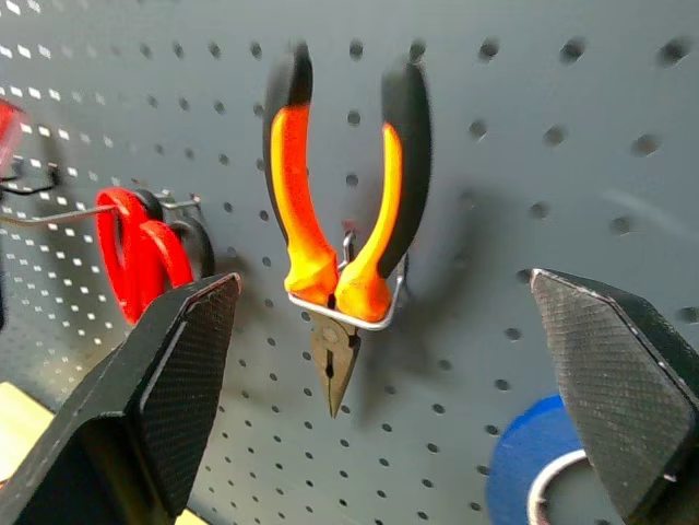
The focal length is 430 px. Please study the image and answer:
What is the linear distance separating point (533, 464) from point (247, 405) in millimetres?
170

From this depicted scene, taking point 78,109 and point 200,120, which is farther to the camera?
point 78,109

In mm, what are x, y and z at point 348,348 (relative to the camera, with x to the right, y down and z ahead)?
(1, 35, 174)

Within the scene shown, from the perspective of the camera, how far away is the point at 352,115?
16.5 centimetres

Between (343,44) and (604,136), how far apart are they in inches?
3.68

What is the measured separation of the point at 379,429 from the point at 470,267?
4.10 inches

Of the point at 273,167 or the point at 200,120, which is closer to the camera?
the point at 273,167

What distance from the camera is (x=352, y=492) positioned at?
9.75 inches

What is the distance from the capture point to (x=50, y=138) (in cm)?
28.0

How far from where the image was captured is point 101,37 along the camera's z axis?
0.22 m

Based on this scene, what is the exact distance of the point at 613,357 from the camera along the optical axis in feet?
0.24

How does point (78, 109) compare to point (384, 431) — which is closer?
point (384, 431)

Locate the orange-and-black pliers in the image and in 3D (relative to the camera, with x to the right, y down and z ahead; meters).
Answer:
(309, 260), at (-0.013, 0.000, 0.152)

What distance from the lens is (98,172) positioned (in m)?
0.26

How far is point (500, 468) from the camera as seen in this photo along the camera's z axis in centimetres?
17.5

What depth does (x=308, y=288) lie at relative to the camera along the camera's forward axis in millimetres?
158

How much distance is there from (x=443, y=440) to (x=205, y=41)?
20.9 cm

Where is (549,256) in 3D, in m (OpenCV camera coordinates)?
(0.070, -0.002, 0.147)
